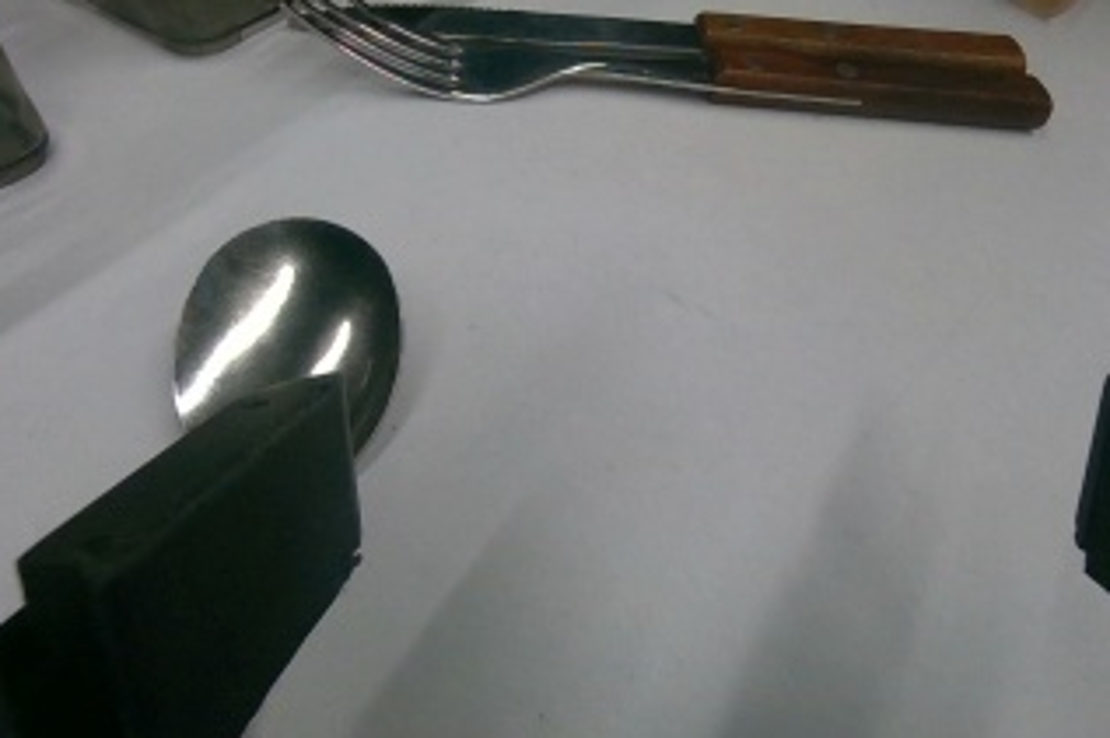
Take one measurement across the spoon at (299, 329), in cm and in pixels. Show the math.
Actual size ≈ 3.5 cm
Opposite edges: (183, 313), (402, 344)
Size in the image = sqrt((402 - 183)^2 + (344 - 313)^2) = 221 px
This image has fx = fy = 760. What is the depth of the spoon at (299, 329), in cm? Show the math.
Depth = focal length * actual size / size in the image = 760 * 3.5 / 221 = 12.0 cm
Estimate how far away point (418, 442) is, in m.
0.132
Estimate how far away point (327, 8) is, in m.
0.191
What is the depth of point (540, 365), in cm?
14.5
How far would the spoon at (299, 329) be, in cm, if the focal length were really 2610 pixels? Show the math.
Depth = focal length * actual size / size in the image = 2610 * 3.5 / 221 = 41.3 cm
